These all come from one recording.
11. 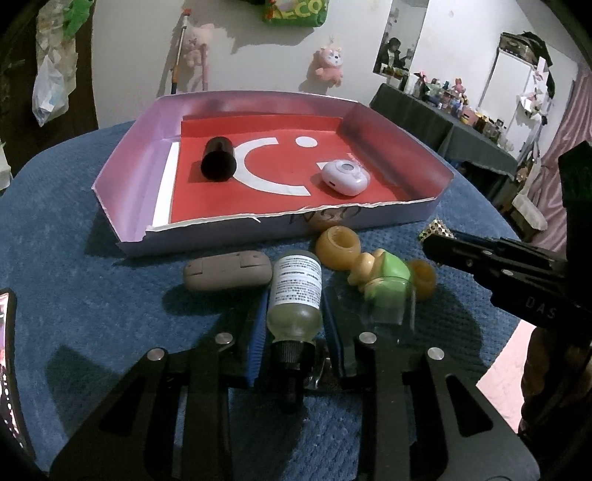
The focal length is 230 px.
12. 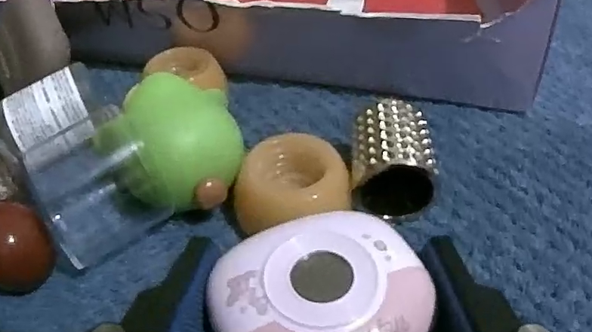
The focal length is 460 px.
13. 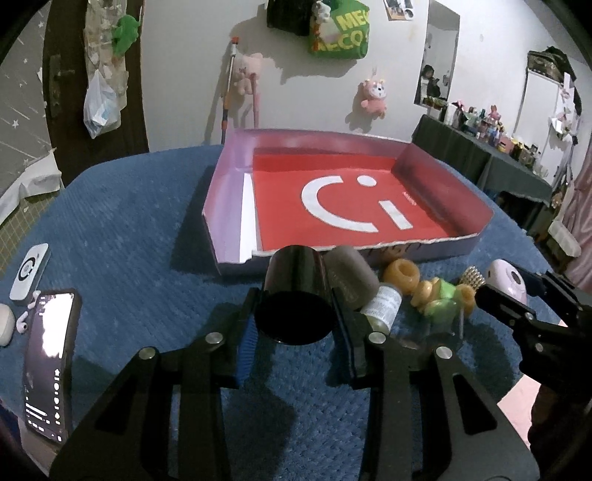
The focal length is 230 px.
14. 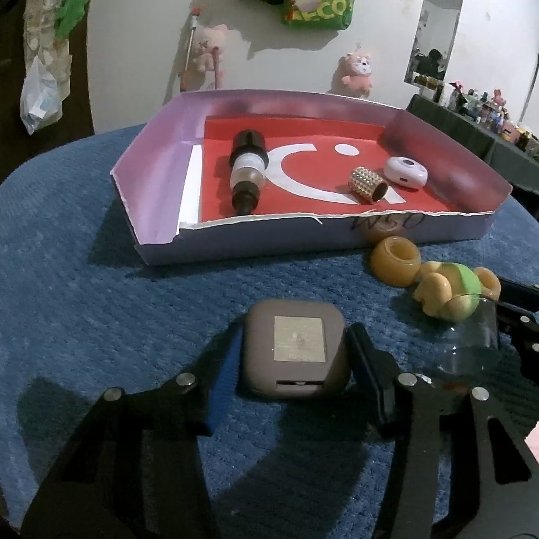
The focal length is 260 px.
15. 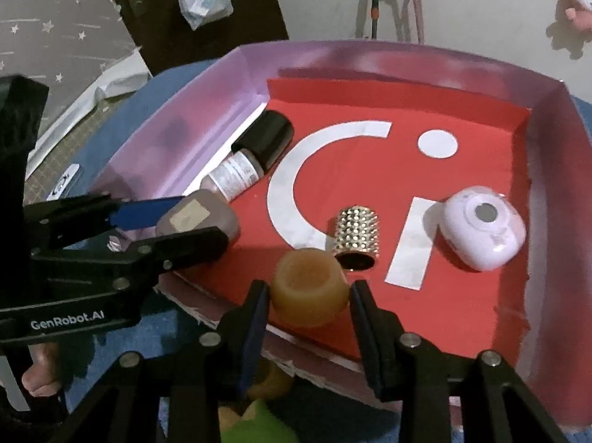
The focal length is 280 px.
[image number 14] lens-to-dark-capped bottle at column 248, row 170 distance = 191 mm
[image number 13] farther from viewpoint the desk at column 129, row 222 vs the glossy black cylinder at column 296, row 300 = the desk
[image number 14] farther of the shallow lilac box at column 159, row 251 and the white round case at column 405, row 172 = the white round case
